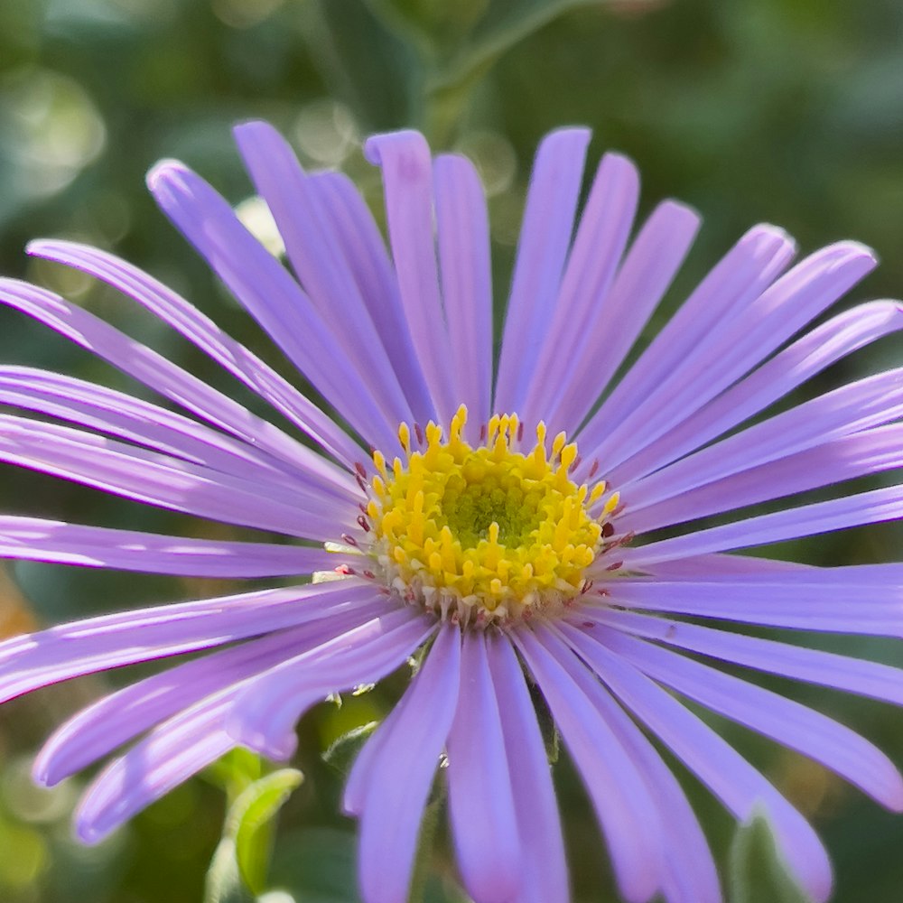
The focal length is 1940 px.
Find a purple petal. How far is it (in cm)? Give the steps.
Position in the image: (176, 693)
Endpoints: (35, 761), (379, 601)
Apparent span = √((379 - 35)² + (761 - 601)²) = 379 px
Real span ≈ 1.6 cm
Distance from the camera = focal length · real span / apparent span = 1940 · 1.6 / 379 = 8.2 cm
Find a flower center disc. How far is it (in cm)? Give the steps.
Position in the image: (485, 521)
Endpoints: (367, 508), (600, 534)
Apparent span = √((600 - 367)² + (534 - 508)²) = 234 px
Real span ≈ 1.3 cm
Distance from the camera = focal length · real span / apparent span = 1940 · 1.3 / 234 = 10.8 cm
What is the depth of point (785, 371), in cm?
10.4
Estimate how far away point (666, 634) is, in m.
0.095
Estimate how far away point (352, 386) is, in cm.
10.9
